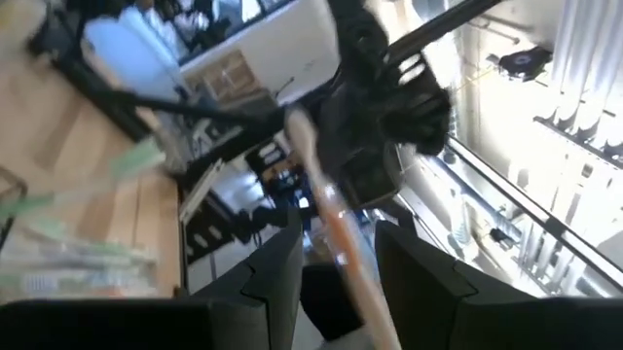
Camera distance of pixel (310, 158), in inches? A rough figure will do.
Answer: Approximately 8 inches.
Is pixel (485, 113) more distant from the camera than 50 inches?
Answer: Yes.
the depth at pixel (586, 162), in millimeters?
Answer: Approximately 2240 millimeters.
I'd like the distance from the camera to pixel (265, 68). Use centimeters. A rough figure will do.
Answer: Approximately 439 centimeters.
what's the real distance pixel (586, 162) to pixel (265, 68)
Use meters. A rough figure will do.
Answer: Approximately 3.68 meters.
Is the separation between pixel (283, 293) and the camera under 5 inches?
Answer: Yes.
